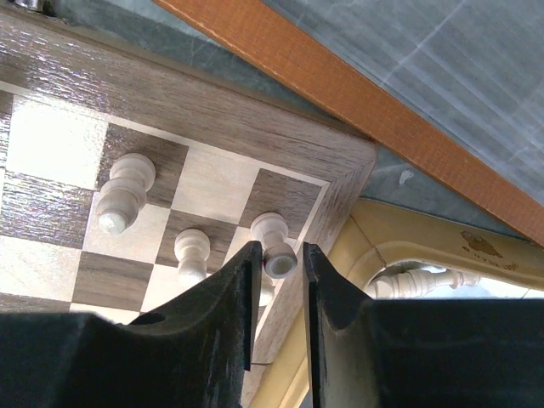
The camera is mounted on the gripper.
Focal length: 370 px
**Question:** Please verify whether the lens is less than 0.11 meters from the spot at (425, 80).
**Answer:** No.

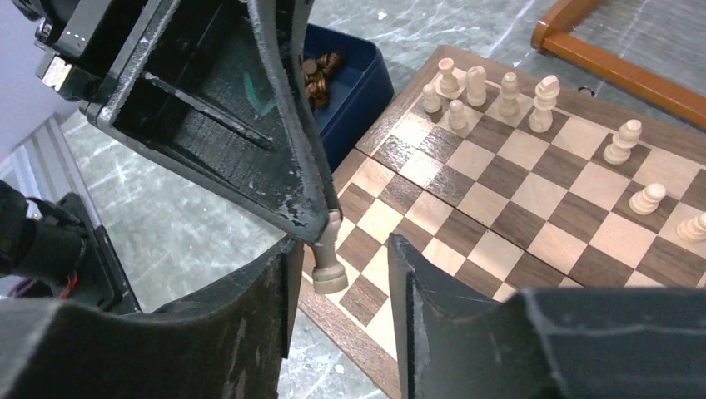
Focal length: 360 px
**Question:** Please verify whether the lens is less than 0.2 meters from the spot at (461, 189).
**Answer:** No.

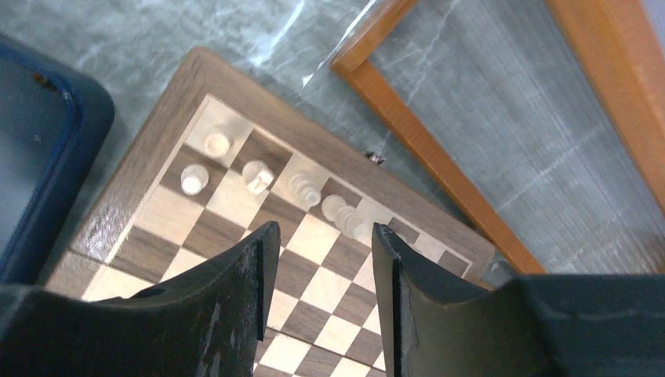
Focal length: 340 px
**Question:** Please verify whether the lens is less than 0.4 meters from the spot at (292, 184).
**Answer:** Yes.

